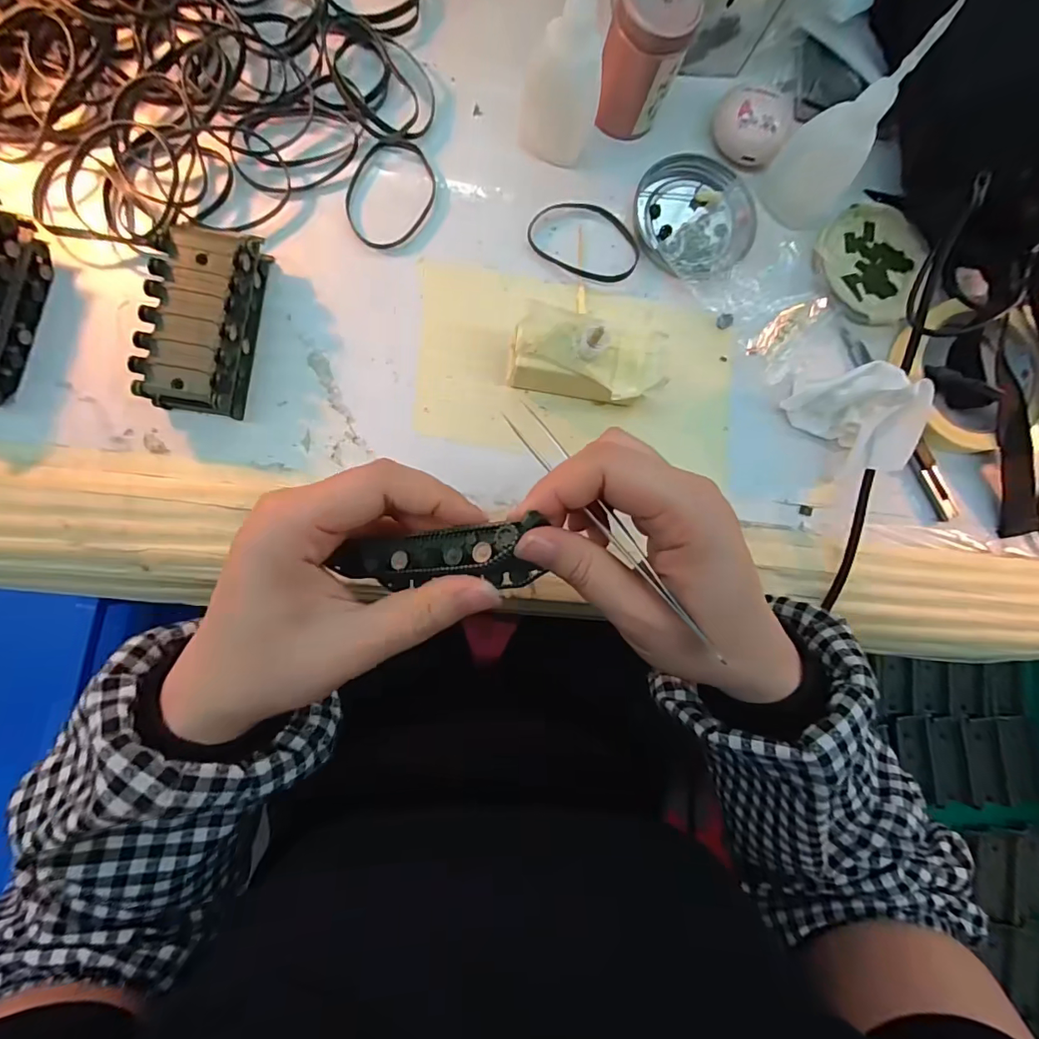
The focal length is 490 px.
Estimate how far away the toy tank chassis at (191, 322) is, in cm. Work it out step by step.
Opposite edges: (213, 228), (181, 410)
Real span ≈ 9.8 cm
Span in the image = √((213 - 181)² + (410 - 228)²) = 185 px
Distance from the camera = focal length · real span / span in the image = 490 · 9.8 / 185 = 26.0 cm
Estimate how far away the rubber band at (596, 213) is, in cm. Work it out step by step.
Opposite edges: (534, 215), (635, 269)
Real span ≈ 7.1 cm
Span in the image = √((635 - 534)² + (269 - 215)²) = 115 px
Distance from the camera = focal length · real span / span in the image = 490 · 7.1 / 115 = 30.3 cm
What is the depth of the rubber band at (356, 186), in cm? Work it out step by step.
Opposite edges: (389, 140), (389, 251)
Real span ≈ 6.6 cm
Span in the image = 251 - 140 = 111 px
Distance from the camera = focal length · real span / span in the image = 490 · 6.6 / 111 = 29.1 cm
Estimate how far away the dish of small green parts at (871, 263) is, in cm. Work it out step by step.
Opposite edges: (820, 234), (904, 318)
Real span ≈ 7.9 cm
Span in the image = √((904 - 820)² + (318 - 234)²) = 119 px
Distance from the camera = focal length · real span / span in the image = 490 · 7.9 / 119 = 32.5 cm
